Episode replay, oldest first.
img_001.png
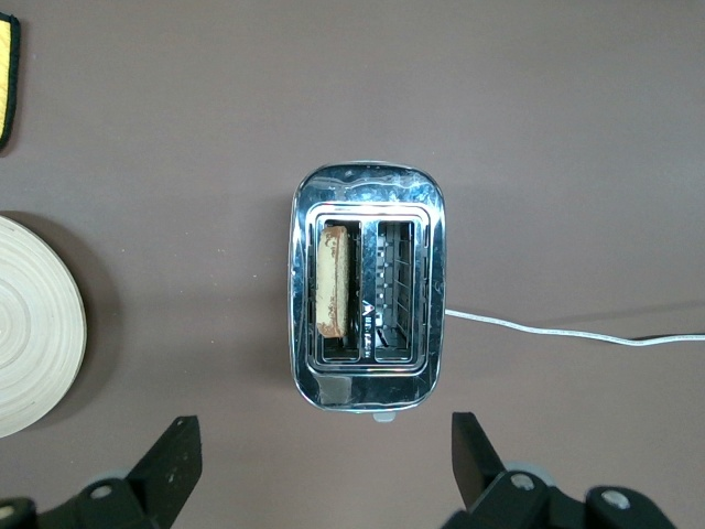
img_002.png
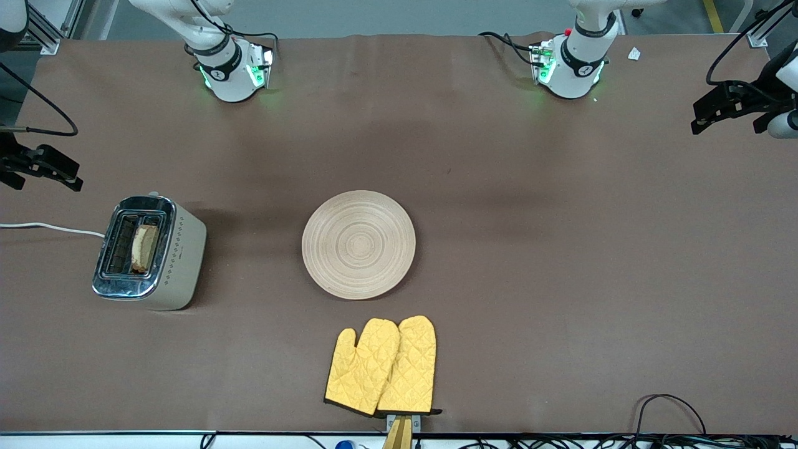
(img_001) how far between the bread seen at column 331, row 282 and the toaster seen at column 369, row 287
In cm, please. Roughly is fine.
~5 centimeters
